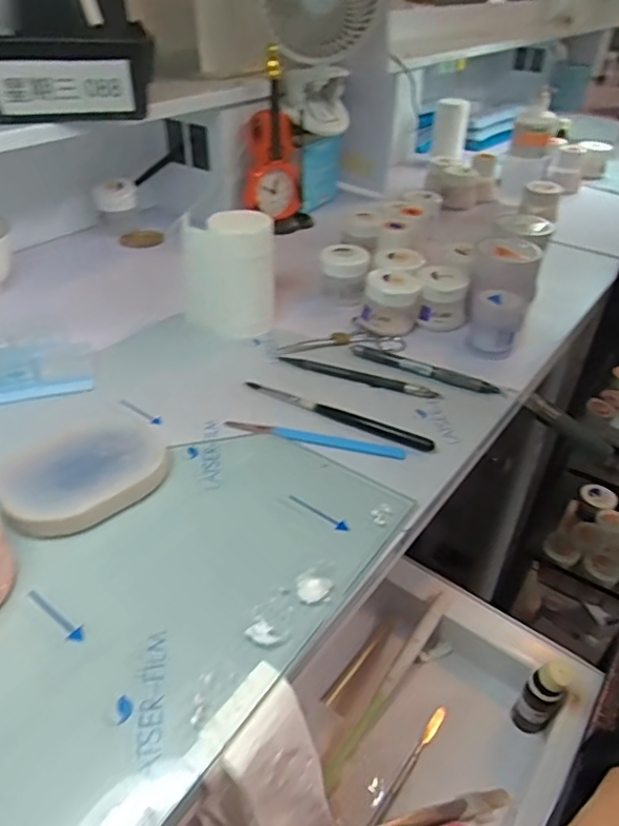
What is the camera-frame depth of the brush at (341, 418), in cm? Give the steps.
Opposite edges: (244, 382), (434, 449)
Real size across the view: about 15.9 cm
Size in pixels = sqrt((434 - 244)^2 + (449 - 382)^2) = 201 px
Focal length: about 590 px
Depth = focal length * real size / size in pixels = 590 * 15.9 / 201 = 46.7 cm
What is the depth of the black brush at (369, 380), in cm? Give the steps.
Opposite edges: (278, 358), (440, 396)
Real size across the view: about 14.4 cm
Size in pixels = sqrt((440 - 278)^2 + (396 - 358)^2) = 166 px
Depth = focal length * real size / size in pixels = 590 * 14.4 / 166 = 51.2 cm
